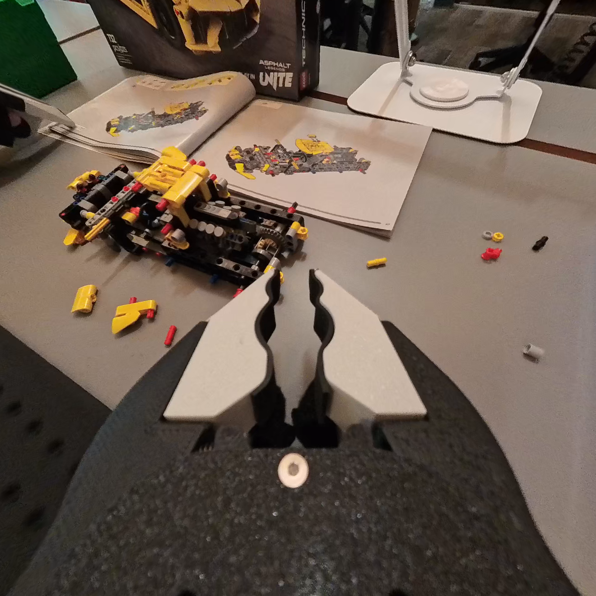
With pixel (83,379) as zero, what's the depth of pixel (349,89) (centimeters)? about 19.4cm
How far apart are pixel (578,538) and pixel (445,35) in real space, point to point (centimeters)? about 321.1cm
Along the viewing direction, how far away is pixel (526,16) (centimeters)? about 213.9cm
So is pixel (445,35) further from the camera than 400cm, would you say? no
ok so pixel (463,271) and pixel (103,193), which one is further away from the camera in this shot pixel (103,193)
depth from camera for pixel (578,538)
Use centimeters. about 12.7cm
